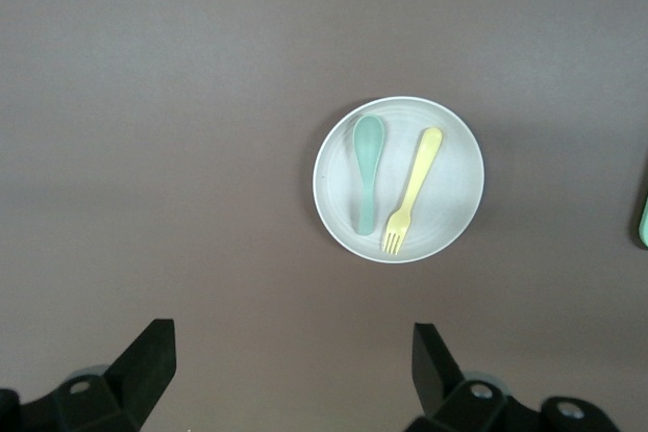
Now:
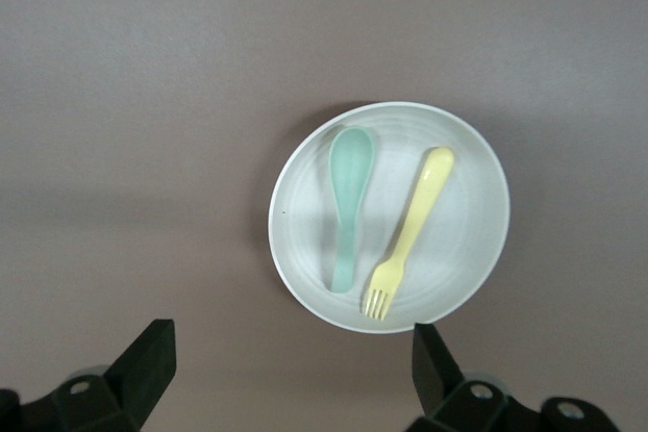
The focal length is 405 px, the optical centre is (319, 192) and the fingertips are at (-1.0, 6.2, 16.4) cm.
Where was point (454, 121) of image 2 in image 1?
[441, 109]
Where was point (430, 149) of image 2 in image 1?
[425, 129]
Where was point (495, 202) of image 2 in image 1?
[474, 166]
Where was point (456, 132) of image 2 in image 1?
[444, 117]
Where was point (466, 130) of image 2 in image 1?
[448, 115]
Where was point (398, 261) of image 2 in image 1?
[406, 211]
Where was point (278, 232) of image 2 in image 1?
[320, 191]
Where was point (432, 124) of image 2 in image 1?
[425, 111]
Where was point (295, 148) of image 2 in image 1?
[328, 132]
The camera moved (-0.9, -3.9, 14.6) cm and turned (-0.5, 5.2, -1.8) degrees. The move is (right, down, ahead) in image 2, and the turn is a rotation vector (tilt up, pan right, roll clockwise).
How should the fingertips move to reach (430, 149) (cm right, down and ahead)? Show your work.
In image 1: (425, 129)
Lens distortion: small
Corrected for the turn = (425, 129) rotated by (0.5, -5.2, 1.8) degrees = (389, 129)
Disparity in x = 389 − 430 = -41 px
Pixels from centre = 389 − 319 = 70 px
Depth = (focal length × move right − pixels from centre × move ahead) ÷ disparity = (405 × (-0.9) − 70 × 14.6) ÷ (-41) = (-364.5 − 1022) ÷ (-41) = -1386.5 ÷ (-41) = 33.8 cm
Right of the camera = (x − centre x) × depth ÷ focal length = (430 − 319) × 33.8 ÷ 405 = 9.3 cm
Down from the camera = (y − centre y) × depth ÷ focal length = (149 − 192) × 33.8 ÷ 405 = -3.6 cm
From the fingertips = (right, down, depth) − fingertips = (9.3, -3.6, 33.8) − (-1.0, 6.2, 16.4) = (10.3, -9.8, 17.4) cm
Between the fingers? no
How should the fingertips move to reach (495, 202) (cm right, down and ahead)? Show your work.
In image 1: (474, 166)
Lens distortion: small
Corrected for the turn = (474, 166) rotated by (0.5, -5.2, 1.8) degrees = (434, 167)
Disparity in x = 434 − 495 = -61 px
Pixels from centre = 434 − 319 = 115 px
Depth = (focal length × move right − pixels from centre × move ahead) ÷ disparity = (405 × (-0.9) − 115 × 14.6) ÷ (-61) = (-364.5 − 1679) ÷ (-61) = -2043.5 ÷ (-61) = 33.5 cm
Right of the camera = (x − centre x) × depth ÷ focal length = (495 − 319) × 33.5 ÷ 405 = 14.6 cm
Down from the camera = (y − centre y) × depth ÷ focal length = (202 − 192) × 33.5 ÷ 405 = 0.8 cm
From the fingertips = (right, down, depth) − fingertips = (14.6, 0.8, 33.5) − (-1.0, 6.2, 16.4) = (15.6, -5.4, 17.1) cm
Between the fingers? no
